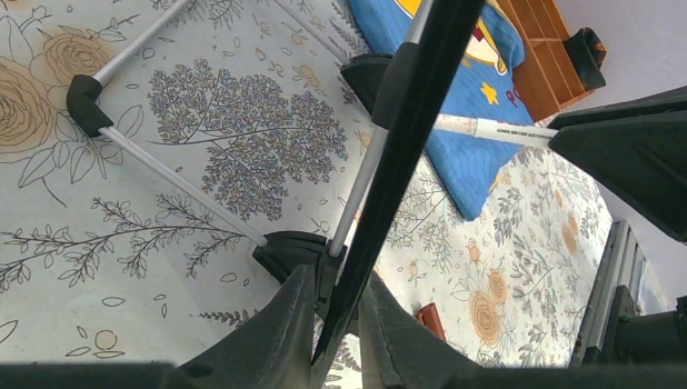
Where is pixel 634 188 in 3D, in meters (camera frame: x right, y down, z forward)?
(0.144, -0.003, 0.235)

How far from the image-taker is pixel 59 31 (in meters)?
0.200

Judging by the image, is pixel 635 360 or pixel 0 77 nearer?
pixel 0 77

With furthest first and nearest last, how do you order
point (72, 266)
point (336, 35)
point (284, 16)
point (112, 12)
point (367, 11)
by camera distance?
point (367, 11)
point (336, 35)
point (284, 16)
point (112, 12)
point (72, 266)

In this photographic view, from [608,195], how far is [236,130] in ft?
2.440

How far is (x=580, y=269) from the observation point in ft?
1.815

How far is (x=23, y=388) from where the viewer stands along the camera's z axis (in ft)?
0.104

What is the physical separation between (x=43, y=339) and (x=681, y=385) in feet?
0.581

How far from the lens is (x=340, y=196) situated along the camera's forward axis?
290 millimetres

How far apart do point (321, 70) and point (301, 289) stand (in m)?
0.232

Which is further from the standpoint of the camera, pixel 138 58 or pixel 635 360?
pixel 635 360

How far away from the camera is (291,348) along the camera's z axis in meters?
0.083

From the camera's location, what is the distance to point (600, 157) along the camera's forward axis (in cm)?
23.3

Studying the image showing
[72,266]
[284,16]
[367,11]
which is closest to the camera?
[72,266]

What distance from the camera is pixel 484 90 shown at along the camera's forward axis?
474mm

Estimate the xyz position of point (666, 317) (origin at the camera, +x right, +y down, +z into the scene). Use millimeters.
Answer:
(353, 134, 510)

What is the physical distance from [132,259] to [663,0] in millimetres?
800

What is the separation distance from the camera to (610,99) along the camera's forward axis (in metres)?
0.758

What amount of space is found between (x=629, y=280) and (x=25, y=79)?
0.748m

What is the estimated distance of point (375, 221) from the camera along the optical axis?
0.087 metres

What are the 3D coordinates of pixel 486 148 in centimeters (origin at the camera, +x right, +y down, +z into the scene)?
(12.6, -4.1, 42.5)

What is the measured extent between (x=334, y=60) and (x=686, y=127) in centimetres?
21.3
